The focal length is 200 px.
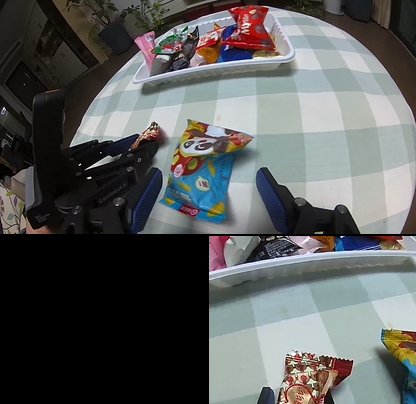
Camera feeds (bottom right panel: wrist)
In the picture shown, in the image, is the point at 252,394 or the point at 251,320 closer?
the point at 252,394

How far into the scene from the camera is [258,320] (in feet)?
0.524

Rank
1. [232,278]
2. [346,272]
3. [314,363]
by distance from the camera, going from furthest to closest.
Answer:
[346,272] > [232,278] > [314,363]

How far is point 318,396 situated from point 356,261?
14.8 centimetres

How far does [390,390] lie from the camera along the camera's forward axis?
0.132m

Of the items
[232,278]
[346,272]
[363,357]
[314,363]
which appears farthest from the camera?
[346,272]

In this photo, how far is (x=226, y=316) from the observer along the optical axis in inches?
6.28

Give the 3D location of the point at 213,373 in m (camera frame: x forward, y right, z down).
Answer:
(0.127, -0.071, 0.037)

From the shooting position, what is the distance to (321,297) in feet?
0.593

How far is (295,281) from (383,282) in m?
0.095

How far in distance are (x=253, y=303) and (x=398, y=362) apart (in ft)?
0.438

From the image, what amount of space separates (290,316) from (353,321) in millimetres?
53

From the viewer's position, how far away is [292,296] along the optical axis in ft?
0.588

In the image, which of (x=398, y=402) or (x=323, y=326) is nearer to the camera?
(x=398, y=402)

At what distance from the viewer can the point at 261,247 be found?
189mm

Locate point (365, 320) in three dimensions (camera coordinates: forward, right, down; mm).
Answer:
(170, 46, 0)

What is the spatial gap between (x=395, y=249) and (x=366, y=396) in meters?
0.192

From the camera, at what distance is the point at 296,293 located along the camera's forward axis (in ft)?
0.597

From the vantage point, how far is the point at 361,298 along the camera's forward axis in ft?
0.608

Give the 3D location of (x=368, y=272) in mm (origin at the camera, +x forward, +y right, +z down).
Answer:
(210, 62, -53)

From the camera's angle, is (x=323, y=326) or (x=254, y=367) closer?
(x=254, y=367)

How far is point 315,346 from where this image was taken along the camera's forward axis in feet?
0.492
